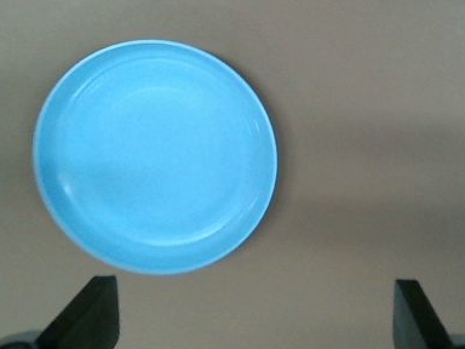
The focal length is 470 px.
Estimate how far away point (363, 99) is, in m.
0.408
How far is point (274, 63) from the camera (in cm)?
39.9
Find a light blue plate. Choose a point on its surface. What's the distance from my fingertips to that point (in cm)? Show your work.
Where the fingertips would meet: at (260, 290), depth ≈ 16.4 cm
Light blue plate: at (155, 150), depth ≈ 40.2 cm
Ahead = object depth − fingertip depth = 40.2 − 16.4 = 23.8 cm
Right of the fingertips ≈ -10.5 cm
Down from the fingertips ≈ -3.3 cm
Total distance = √(ahead² + right² + down²) = √(23.8² + (-10.5)² + (-3.3)²) = 26.2 cm
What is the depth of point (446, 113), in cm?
41.3
